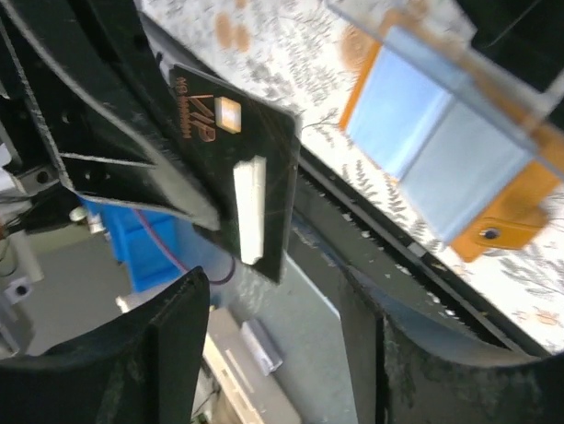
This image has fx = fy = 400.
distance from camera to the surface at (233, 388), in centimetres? roughly 67.6 centimetres
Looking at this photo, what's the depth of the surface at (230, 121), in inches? roughly 5.4 inches
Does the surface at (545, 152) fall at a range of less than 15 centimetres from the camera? no
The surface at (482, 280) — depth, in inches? roughly 11.5 inches
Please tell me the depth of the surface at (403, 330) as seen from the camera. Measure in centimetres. roughly 8.3 centimetres
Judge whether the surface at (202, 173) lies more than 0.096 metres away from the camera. yes
